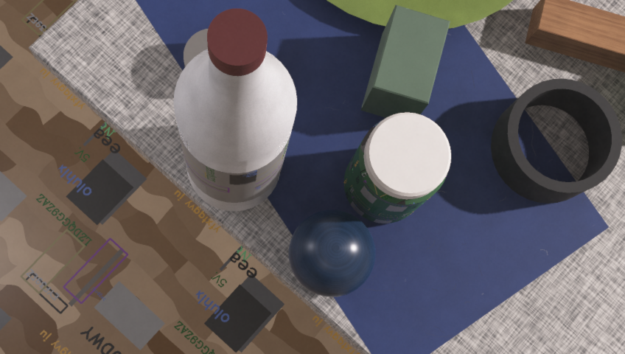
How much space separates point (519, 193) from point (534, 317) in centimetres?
10.1

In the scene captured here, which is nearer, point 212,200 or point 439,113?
point 212,200

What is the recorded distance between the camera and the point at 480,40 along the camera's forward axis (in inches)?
31.42

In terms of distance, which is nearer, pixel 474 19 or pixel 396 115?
pixel 396 115

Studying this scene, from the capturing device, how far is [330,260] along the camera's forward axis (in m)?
0.683

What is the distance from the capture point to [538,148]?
783 mm

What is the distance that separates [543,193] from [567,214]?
4.5 cm

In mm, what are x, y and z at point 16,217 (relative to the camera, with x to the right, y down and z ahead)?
(-424, 58, 1337)

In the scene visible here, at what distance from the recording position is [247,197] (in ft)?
2.283

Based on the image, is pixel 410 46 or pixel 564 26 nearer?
pixel 410 46

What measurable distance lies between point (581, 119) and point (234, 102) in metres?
0.374

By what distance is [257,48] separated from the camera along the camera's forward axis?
0.464 m

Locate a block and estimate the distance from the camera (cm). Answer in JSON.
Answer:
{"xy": [405, 63], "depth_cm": 71.7}

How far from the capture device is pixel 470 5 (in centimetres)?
78.8

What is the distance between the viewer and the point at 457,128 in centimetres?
78.0

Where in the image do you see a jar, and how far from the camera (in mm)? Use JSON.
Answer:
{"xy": [397, 167], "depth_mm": 650}

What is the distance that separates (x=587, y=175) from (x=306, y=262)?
9.73 inches

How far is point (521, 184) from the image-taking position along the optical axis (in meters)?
0.750

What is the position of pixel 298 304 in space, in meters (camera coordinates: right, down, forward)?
(-0.020, 0.184, 1.347)
